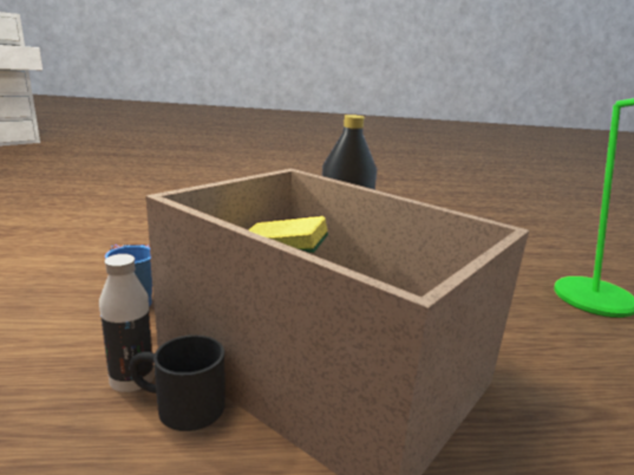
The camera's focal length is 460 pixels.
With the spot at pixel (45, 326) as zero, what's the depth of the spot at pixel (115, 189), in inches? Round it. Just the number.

26

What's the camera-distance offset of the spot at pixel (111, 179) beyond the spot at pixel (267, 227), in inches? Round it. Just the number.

31

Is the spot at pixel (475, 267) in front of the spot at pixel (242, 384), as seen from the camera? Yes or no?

yes

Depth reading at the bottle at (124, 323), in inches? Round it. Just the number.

21

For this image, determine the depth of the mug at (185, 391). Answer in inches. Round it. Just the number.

19

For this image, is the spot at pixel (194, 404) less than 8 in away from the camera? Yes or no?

no

